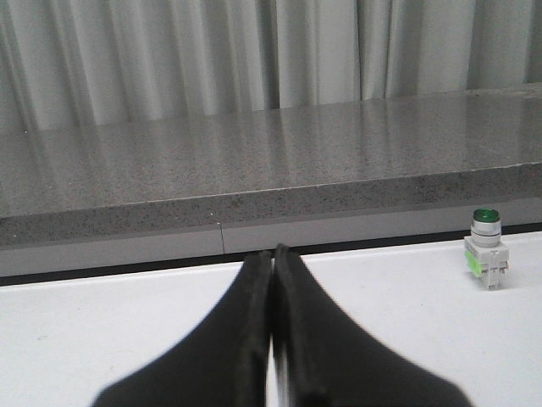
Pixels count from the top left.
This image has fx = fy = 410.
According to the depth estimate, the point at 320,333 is eight centimetres from the camera.
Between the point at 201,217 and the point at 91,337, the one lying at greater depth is the point at 201,217.
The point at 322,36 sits one hundred five centimetres from the camera.
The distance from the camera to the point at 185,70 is one hundred ten centimetres.
